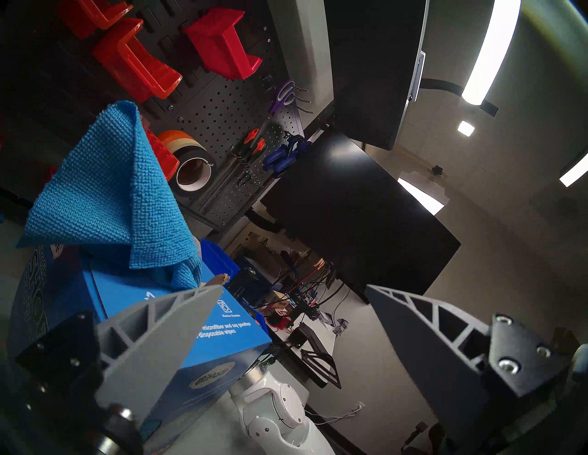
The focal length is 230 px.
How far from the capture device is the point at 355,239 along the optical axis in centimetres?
71.8

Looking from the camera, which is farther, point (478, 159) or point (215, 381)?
point (478, 159)

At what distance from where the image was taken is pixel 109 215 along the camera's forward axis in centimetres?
11.8

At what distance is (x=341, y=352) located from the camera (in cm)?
219.0

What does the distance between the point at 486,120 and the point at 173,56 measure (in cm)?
220.6

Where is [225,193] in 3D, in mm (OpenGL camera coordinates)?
(-234, 121, -766)

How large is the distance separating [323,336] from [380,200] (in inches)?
51.16

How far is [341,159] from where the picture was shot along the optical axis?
729 millimetres

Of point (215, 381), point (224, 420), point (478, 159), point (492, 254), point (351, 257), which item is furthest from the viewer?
point (492, 254)

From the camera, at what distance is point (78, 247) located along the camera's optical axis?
122 mm

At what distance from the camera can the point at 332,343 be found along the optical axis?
1.65m

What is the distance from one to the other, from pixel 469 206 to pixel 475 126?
102.8 centimetres

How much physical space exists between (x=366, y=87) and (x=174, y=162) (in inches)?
26.15

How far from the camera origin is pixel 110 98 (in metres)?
0.34

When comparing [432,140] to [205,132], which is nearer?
[205,132]

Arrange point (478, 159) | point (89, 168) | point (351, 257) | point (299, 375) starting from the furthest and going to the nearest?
point (478, 159) → point (299, 375) → point (351, 257) → point (89, 168)

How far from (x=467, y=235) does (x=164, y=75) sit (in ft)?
9.47

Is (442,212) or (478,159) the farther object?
(442,212)

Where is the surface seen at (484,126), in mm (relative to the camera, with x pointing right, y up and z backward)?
(1595, 852, -1571)

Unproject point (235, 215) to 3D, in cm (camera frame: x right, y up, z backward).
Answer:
(-23.0, 5.4, -88.6)

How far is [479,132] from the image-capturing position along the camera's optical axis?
1657mm

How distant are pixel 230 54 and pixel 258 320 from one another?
791 millimetres

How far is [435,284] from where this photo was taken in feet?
7.16
